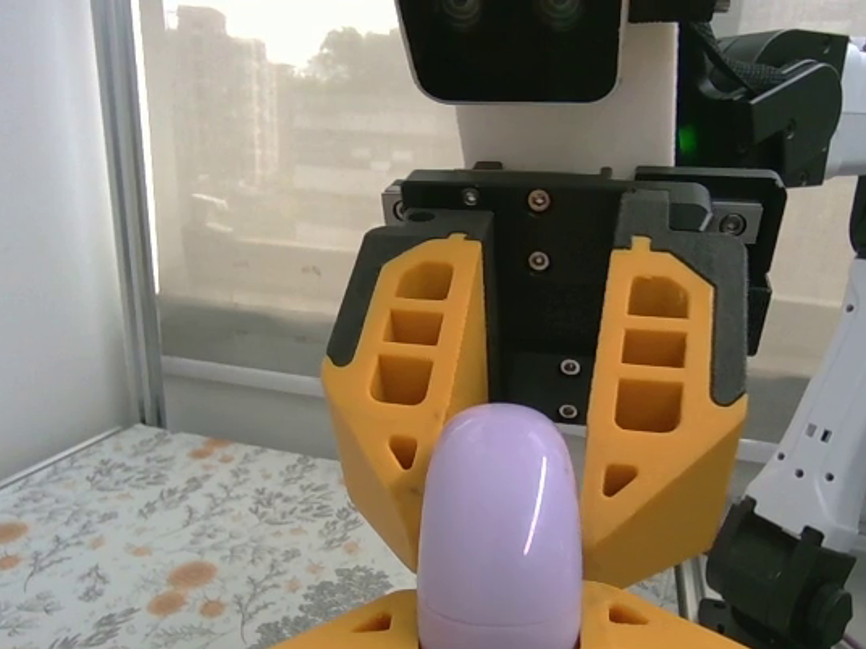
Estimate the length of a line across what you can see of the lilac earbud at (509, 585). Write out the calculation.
Real size ~ 1.9 cm
Opposite edges: (419, 585), (580, 585)
Size in the image = 580 - 419 = 161 px
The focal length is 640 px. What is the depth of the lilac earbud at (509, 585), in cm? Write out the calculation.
Distance from the camera = focal length * real size / size in the image = 640 * 1.9 / 161 = 7.6 cm
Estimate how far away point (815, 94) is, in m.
0.230
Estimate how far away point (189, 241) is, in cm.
87.8
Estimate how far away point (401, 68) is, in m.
0.752
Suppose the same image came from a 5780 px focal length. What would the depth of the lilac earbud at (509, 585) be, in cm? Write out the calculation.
Distance from the camera = focal length * real size / size in the image = 5780 * 1.9 / 161 = 68.2 cm
